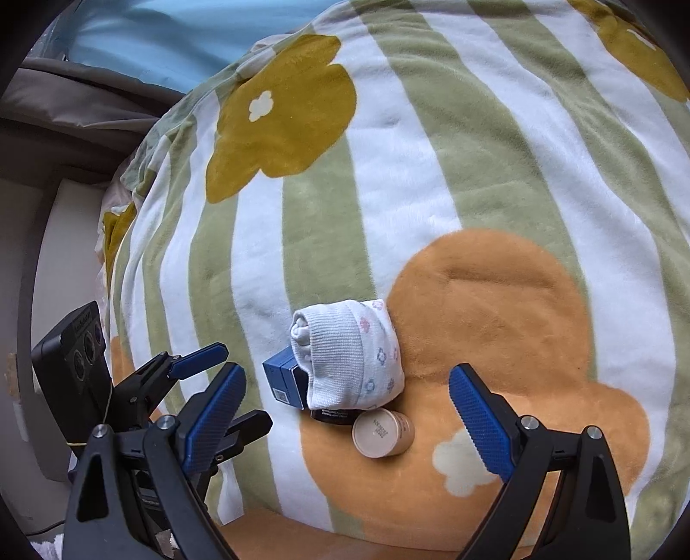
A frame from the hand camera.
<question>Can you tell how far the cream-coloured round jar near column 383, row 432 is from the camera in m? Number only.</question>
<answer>0.137</answer>
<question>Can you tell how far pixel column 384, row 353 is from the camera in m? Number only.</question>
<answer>0.138</answer>
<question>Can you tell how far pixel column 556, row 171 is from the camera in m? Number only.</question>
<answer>0.121</answer>
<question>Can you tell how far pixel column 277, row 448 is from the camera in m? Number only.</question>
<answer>0.200</answer>
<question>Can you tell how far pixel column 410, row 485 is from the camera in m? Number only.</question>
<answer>0.141</answer>
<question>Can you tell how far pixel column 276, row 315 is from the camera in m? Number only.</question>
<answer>0.204</answer>
